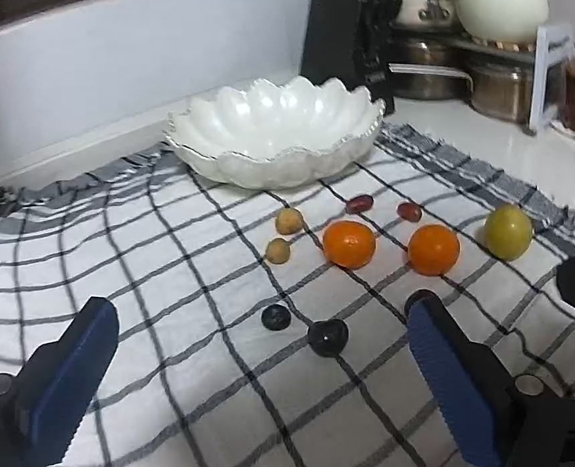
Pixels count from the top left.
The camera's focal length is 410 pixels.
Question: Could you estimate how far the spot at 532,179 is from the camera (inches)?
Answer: Around 17.9 in.

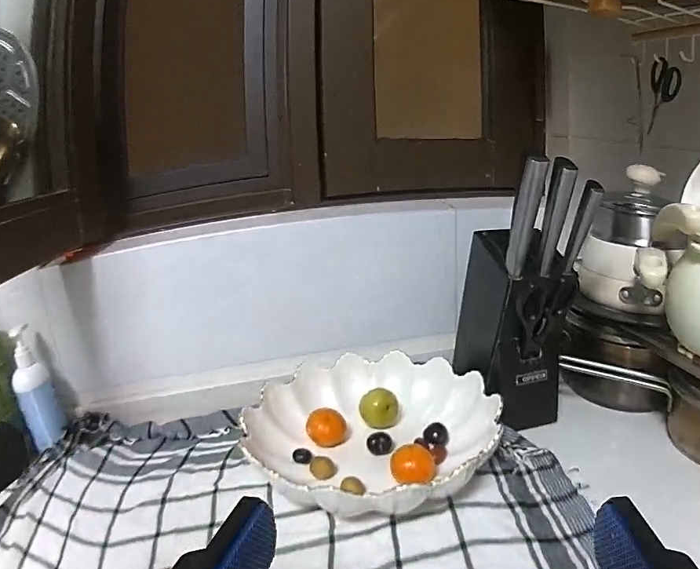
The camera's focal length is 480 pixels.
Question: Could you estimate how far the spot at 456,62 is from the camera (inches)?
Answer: Around 27.5 in.

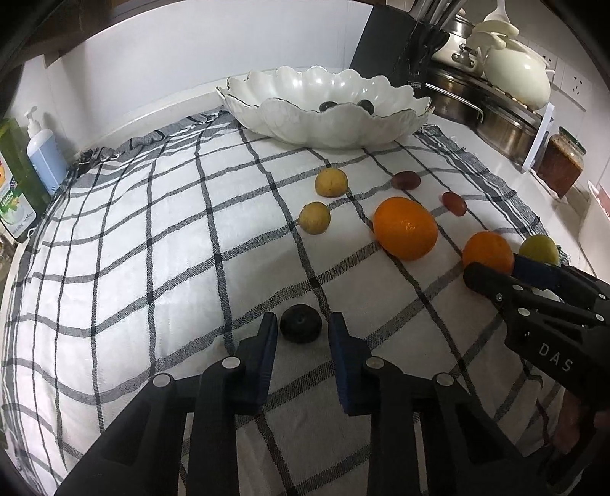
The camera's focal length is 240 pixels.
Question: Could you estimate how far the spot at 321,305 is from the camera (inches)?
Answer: Around 5.5 in.

